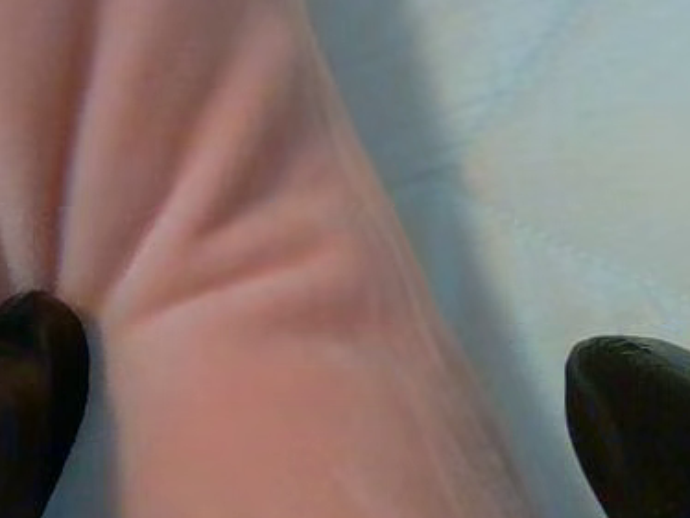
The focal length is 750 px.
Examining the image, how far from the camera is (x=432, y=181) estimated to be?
0.610ft

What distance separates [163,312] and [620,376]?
5.8cm

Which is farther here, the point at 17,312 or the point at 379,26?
the point at 379,26

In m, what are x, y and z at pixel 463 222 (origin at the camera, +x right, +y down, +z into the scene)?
(0.027, -0.008, 0.177)

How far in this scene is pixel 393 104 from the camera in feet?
0.67

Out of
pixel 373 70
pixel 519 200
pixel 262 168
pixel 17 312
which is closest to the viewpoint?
pixel 17 312

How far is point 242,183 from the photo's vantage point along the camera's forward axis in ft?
0.35

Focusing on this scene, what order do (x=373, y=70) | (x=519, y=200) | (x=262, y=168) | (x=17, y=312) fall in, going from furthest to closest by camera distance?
(x=373, y=70) > (x=519, y=200) > (x=262, y=168) > (x=17, y=312)

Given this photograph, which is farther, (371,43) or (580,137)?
(371,43)

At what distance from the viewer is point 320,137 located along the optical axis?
0.379 ft

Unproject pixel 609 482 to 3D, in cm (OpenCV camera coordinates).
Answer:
(3.1, 2.7, 9.3)

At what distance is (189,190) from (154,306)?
0.67 inches

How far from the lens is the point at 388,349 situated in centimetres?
10.8

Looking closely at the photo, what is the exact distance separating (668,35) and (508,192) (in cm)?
5.2

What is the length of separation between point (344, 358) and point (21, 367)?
0.04 meters

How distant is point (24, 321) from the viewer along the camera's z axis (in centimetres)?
8.5

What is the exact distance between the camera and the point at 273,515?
0.286 ft

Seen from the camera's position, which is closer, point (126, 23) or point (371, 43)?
point (126, 23)

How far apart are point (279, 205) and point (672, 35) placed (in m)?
0.12

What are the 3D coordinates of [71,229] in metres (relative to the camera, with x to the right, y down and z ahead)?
(-0.037, -0.004, 0.098)

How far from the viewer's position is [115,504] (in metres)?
0.09

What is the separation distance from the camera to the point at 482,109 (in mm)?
191

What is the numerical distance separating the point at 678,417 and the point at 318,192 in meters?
0.06
